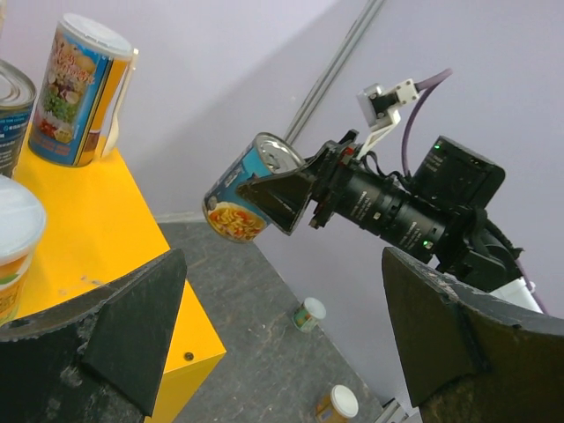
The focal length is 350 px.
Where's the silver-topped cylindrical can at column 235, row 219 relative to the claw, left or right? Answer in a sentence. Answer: To center on the silver-topped cylindrical can at column 235, row 219, the arm must translate left.
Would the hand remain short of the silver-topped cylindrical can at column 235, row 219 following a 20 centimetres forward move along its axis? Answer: no
